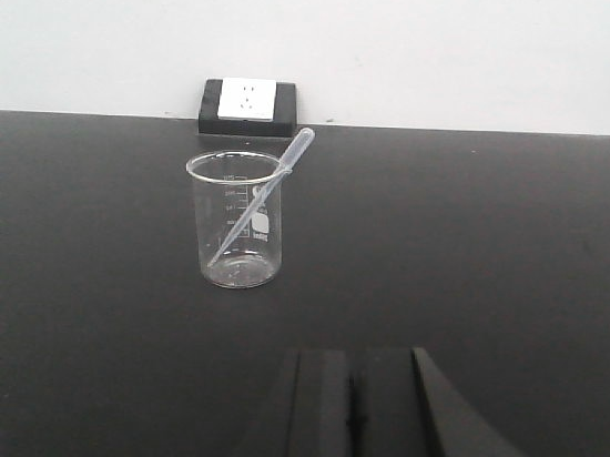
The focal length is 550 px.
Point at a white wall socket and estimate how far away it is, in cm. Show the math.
Position in the image: (247, 98)
Endpoints: (220, 97), (273, 100)
Size in the image = sqrt((273 - 220)**2 + (100 - 97)**2) = 53 px
True size ~ 8.3 cm
Distance = focal length * true size / size in the image = 550 * 8.3 / 53 = 86.1 cm
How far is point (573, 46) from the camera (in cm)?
87.4
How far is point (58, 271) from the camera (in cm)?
45.8
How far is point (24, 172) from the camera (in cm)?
66.4
